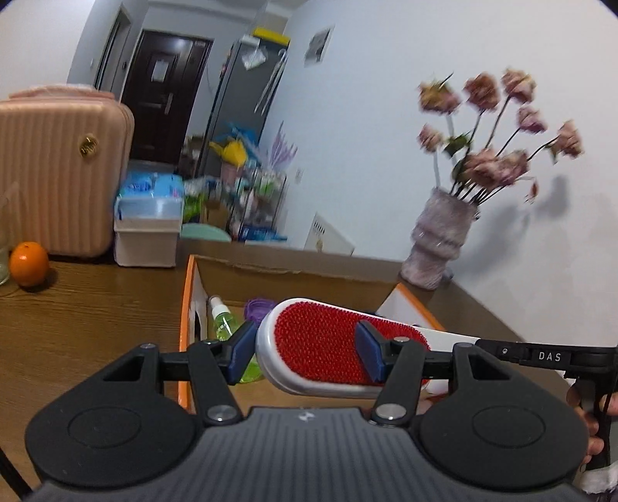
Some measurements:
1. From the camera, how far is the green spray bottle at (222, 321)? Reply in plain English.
The distance from the camera to the green spray bottle at (222, 321) is 0.32 metres.
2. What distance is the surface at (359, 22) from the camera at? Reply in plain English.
The surface at (359, 22) is at a depth of 1.36 metres.
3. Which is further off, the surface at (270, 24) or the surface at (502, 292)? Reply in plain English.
For the surface at (270, 24) versus the surface at (502, 292), the deeper object is the surface at (270, 24).
